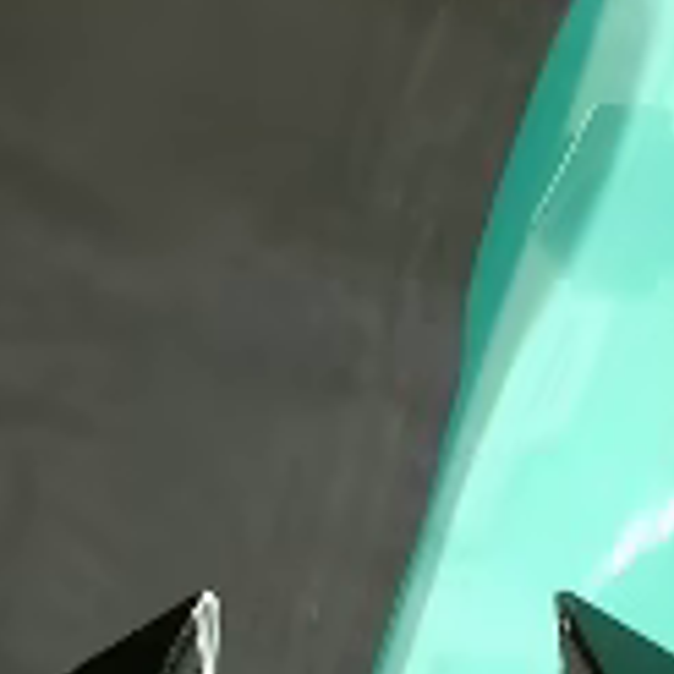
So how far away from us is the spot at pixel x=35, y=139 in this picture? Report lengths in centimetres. Looks like 26 cm.
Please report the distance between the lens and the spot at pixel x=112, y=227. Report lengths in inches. About 10 in from the camera.
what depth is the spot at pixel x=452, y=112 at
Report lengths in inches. The spot at pixel x=452, y=112 sits about 9 in away.
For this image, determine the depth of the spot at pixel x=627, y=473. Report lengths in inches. Somewhere near 10 in.
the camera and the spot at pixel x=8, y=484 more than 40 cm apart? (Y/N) N
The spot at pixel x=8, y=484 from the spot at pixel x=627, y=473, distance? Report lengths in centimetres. I get 14 cm.
